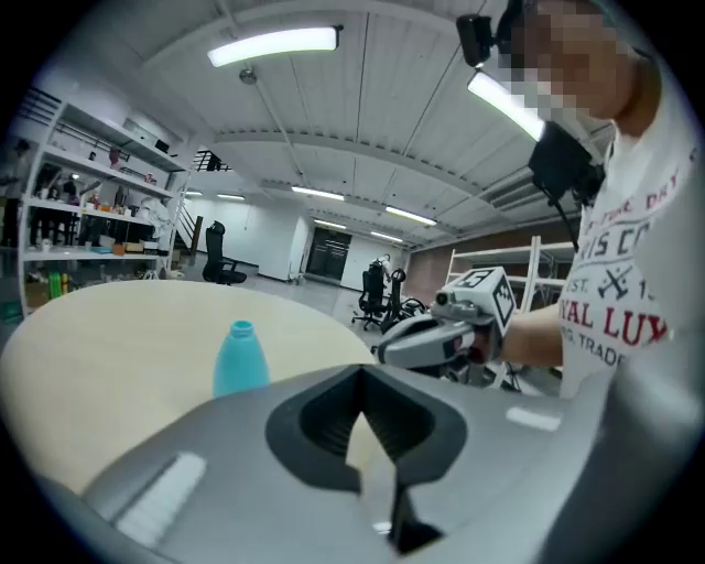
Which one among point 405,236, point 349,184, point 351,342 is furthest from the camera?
point 405,236

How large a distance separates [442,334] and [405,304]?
1.920 meters

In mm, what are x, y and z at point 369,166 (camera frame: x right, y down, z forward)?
(247, -2080, 2634)

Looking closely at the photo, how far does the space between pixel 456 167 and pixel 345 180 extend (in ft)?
7.307

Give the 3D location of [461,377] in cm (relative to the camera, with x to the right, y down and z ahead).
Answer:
(13.5, 12.3, 17.6)

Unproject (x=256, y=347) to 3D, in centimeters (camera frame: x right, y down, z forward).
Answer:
(-11.8, 7.7, 17.2)

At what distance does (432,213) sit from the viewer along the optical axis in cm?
375.4

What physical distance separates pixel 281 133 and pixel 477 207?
12.573 ft

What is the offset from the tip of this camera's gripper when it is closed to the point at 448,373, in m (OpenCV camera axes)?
(0.117, 0.070, 0.080)

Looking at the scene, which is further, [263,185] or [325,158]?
[263,185]

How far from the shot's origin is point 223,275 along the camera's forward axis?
6.280 feet

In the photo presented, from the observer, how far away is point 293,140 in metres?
2.006

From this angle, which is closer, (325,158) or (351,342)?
(351,342)

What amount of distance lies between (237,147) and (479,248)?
5.644 m

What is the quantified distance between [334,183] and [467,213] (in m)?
3.111

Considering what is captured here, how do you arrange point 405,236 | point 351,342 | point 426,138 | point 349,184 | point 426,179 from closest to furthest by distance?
point 351,342 → point 426,138 → point 426,179 → point 349,184 → point 405,236

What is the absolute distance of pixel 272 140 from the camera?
77.99 inches

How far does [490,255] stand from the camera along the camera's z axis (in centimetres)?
242.9

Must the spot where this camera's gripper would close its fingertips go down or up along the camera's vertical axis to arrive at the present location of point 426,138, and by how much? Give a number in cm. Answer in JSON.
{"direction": "up", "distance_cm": 191.4}

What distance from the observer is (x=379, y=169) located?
264.2cm

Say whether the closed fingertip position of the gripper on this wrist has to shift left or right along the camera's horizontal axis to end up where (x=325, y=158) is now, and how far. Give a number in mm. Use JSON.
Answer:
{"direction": "left", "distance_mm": 557}

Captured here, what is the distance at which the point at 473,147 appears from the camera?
4.879 feet

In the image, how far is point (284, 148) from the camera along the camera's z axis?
2365 millimetres

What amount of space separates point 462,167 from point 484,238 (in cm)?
200.6

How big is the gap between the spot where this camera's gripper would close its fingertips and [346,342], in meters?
0.450

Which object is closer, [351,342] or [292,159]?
[351,342]

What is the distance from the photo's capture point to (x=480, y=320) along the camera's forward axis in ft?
0.538
